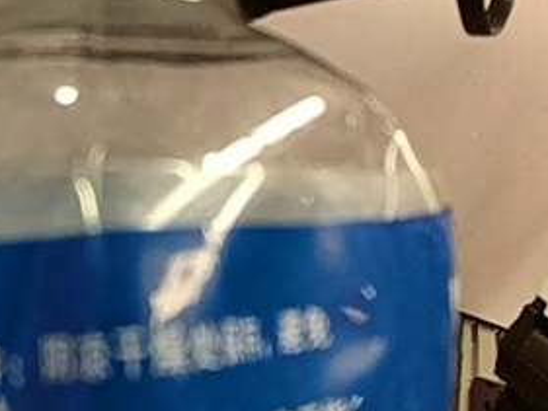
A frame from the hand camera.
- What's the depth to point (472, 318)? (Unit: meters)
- 0.73 m.
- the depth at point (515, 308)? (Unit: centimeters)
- Estimated at 71 cm.
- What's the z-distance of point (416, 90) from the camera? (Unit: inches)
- It's about 26 in away.
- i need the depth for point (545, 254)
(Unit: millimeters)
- Its depth is about 686 mm.
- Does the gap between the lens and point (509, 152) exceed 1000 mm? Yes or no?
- no
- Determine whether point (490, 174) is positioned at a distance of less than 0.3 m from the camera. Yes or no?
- no
